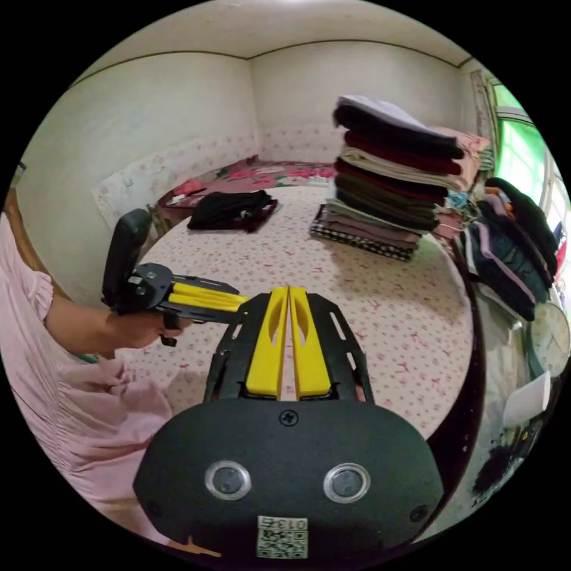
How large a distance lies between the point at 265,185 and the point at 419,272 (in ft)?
4.573

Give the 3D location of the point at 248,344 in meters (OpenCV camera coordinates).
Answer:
(-0.019, 0.026, 0.077)

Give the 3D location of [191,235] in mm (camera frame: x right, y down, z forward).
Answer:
(-422, -239, 646)

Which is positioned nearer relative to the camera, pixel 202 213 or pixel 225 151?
pixel 202 213

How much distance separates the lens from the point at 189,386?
0.276 meters

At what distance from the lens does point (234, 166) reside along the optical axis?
2053mm

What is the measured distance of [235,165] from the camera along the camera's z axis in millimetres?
2070

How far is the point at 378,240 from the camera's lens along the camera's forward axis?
477mm

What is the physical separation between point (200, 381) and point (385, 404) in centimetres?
36.4

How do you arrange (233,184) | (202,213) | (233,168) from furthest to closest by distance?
(233,168), (233,184), (202,213)

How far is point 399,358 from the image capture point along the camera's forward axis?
0.945 ft

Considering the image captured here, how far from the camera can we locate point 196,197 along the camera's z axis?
1.330 m

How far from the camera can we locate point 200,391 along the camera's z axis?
0.270 m

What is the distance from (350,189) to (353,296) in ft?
0.979

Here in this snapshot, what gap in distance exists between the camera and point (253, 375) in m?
0.064

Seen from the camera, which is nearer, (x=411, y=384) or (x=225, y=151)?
(x=411, y=384)

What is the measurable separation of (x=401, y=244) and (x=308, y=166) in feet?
6.785

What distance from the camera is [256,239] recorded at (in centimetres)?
57.8

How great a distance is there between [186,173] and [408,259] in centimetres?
237.7

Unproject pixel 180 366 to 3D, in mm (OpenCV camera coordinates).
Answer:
(-234, 168, 300)

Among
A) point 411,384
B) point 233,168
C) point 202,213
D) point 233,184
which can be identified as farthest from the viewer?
point 233,168

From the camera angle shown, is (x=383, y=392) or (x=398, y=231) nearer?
(x=383, y=392)

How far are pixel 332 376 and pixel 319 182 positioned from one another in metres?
1.445
